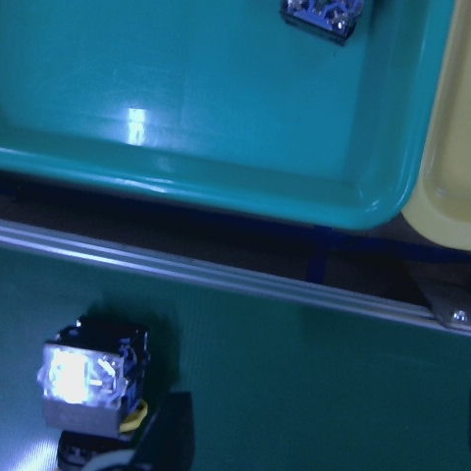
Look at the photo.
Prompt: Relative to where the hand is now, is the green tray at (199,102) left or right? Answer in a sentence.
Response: The green tray at (199,102) lies to the gripper's left.

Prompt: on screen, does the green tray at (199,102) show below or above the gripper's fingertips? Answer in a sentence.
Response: In the photo, the green tray at (199,102) is above the gripper's fingertips.

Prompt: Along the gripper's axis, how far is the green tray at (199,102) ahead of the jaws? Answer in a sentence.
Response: The remaining forward travel before the fingers are even with the green tray at (199,102) is 9.8cm.

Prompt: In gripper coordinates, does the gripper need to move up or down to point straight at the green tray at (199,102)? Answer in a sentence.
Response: In the gripper's frame, pointing straight at the green tray at (199,102) requires the gripper to move up.

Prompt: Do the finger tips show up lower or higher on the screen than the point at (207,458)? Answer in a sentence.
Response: The finger tips are higher in the frame.

